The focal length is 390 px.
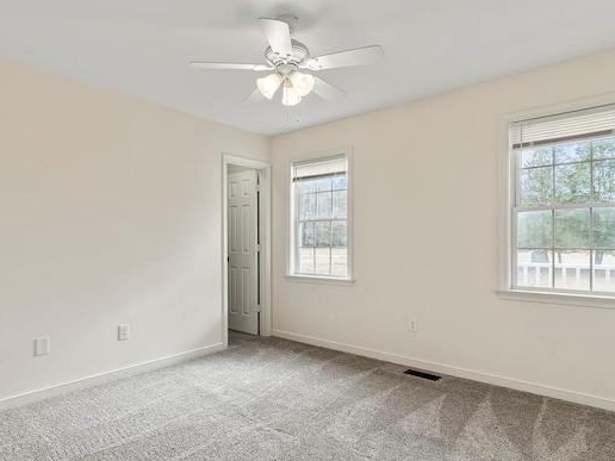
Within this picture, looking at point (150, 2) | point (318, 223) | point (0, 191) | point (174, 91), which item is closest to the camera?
point (150, 2)

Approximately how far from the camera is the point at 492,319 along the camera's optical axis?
325cm

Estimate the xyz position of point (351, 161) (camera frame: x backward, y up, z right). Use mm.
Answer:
(-4112, 718, 447)

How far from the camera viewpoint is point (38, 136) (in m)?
2.86

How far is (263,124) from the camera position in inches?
169

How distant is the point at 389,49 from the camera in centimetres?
269

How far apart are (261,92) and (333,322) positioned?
267cm

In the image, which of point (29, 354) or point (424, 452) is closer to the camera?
point (424, 452)

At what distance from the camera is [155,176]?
11.9ft

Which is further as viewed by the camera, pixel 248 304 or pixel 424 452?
pixel 248 304

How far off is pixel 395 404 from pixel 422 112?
249 cm

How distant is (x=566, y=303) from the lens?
115 inches

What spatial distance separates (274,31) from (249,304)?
11.9 ft

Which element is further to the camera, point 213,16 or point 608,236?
point 608,236

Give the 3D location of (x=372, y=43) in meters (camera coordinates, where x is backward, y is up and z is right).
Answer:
(-2.59, 1.22, 0.42)

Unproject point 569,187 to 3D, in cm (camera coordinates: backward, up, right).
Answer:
(-299, 31, 192)

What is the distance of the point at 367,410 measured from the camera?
108 inches

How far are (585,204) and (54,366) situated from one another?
4108 millimetres

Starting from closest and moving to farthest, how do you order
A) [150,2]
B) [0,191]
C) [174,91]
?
[150,2], [0,191], [174,91]

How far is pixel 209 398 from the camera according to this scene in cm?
292

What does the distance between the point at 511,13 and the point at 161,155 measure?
294cm

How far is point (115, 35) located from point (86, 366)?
250 centimetres

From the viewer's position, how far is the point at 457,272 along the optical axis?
344cm
